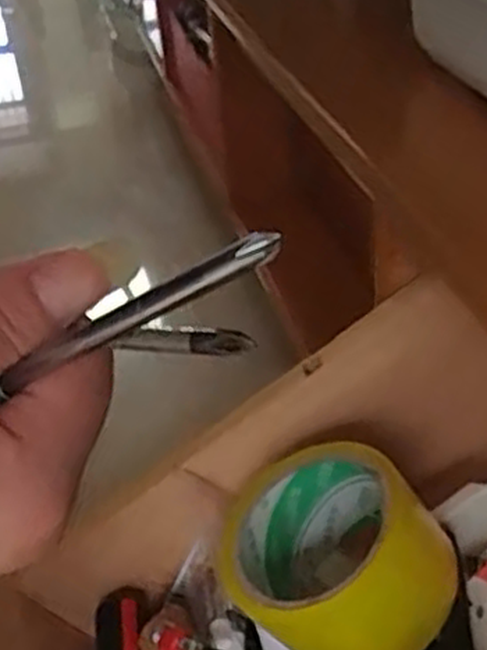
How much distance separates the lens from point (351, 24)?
1.096m

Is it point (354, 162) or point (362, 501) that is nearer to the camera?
point (362, 501)

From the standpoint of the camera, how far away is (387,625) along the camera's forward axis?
1.248 ft

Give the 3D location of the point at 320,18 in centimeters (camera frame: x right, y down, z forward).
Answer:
(10.2, -39.8, 117.6)

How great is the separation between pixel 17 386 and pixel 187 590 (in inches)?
13.54

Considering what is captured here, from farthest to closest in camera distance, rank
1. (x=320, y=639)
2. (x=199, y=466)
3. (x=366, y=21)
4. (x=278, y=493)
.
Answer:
(x=366, y=21)
(x=199, y=466)
(x=278, y=493)
(x=320, y=639)

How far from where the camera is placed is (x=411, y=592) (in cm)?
38.8

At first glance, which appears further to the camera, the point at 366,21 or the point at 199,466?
the point at 366,21

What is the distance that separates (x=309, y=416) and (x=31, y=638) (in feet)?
0.670

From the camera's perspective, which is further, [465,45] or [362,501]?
[465,45]

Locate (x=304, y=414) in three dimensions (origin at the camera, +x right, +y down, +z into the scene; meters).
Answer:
(0.033, 0.049, 0.465)

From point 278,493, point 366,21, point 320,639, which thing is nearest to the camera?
point 320,639

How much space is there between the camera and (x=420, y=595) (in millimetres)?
388

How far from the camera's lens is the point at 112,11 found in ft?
6.814

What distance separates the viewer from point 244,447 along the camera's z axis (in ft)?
1.551

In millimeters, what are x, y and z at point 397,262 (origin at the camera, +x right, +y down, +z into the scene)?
(81, -32, 455)

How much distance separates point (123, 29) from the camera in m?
1.980

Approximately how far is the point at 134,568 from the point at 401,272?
0.232 meters

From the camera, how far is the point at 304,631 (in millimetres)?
383

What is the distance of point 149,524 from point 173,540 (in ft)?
0.060

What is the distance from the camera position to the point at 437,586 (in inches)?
15.43

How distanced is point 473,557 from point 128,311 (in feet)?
1.119

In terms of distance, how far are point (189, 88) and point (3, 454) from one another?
1.224 m
